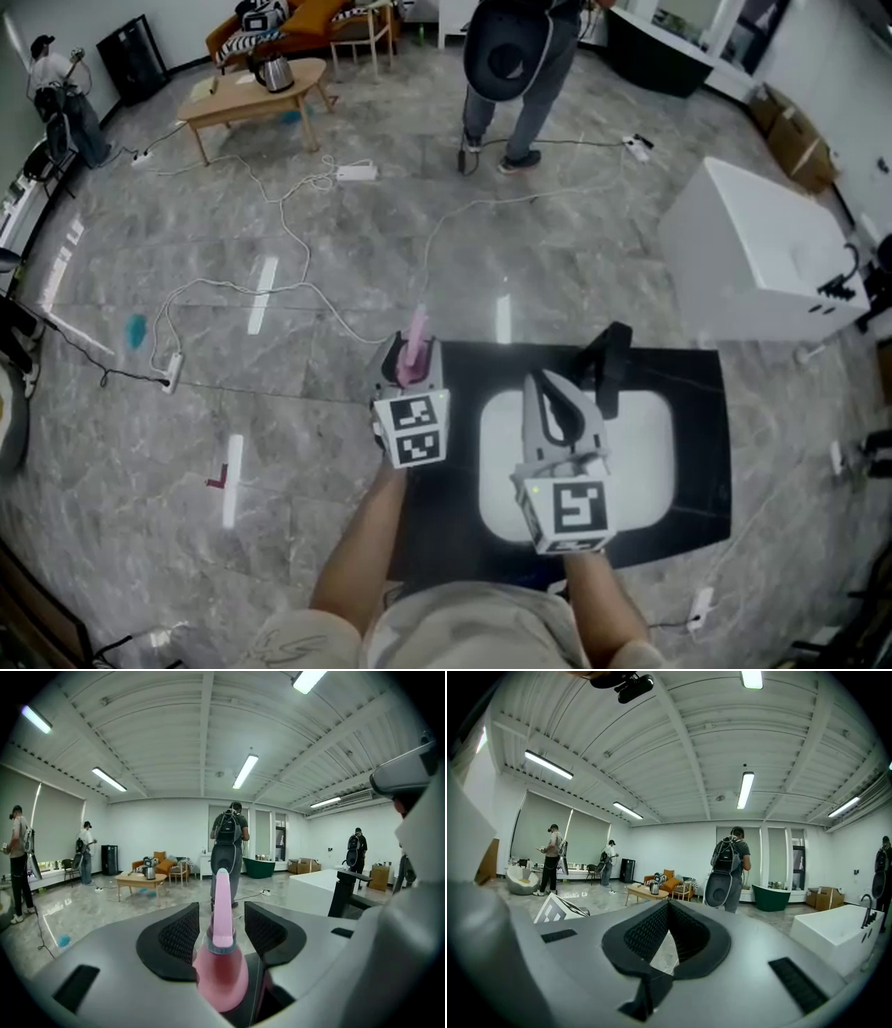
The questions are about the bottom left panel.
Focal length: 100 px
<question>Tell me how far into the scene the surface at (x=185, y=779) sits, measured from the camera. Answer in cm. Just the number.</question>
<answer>254.2</answer>
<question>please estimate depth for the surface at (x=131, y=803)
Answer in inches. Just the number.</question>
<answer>115.5</answer>
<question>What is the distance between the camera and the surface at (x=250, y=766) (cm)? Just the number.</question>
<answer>165.0</answer>
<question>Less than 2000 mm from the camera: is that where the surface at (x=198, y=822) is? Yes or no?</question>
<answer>No.</answer>
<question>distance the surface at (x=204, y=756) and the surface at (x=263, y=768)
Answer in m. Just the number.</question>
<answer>1.410</answer>
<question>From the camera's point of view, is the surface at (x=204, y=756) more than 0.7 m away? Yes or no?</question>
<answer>Yes.</answer>
